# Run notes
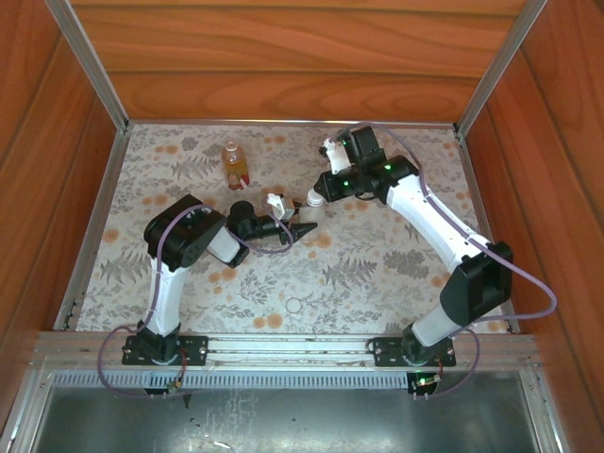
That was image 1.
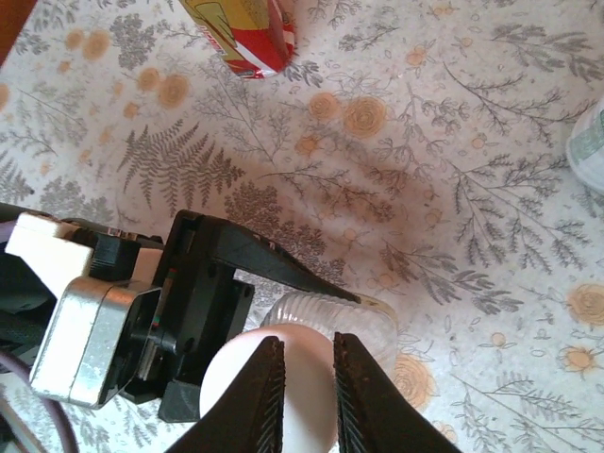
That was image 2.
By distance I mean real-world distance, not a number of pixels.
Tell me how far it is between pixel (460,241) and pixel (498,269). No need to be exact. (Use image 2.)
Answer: around 0.03 metres
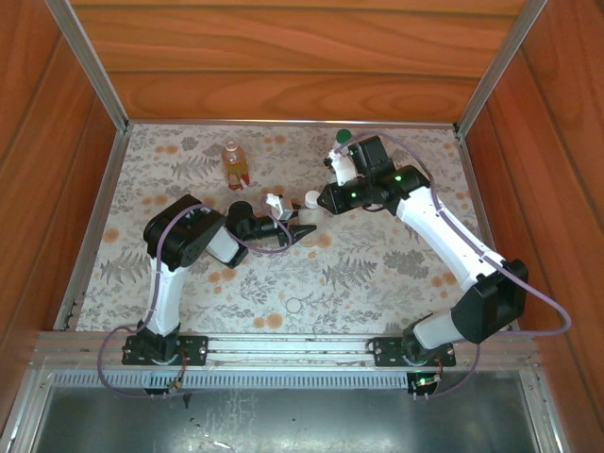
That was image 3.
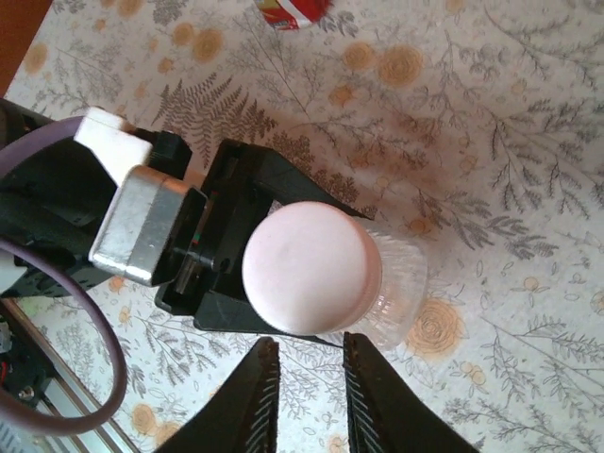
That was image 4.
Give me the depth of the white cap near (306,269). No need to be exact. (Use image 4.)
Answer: around 0.11 metres
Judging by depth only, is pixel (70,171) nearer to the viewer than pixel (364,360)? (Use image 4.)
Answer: no
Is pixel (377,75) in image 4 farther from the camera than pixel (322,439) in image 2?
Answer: yes
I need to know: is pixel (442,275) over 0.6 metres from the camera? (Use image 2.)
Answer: no
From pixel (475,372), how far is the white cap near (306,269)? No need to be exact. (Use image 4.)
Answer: around 0.22 metres
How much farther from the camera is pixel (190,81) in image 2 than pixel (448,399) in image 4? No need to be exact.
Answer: 0.12 metres
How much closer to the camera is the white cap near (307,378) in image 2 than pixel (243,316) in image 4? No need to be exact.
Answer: 0.08 metres
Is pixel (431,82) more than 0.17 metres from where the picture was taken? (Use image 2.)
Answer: yes
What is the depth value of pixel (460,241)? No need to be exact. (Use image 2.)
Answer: around 0.28 metres
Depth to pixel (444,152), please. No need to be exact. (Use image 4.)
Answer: around 0.29 metres
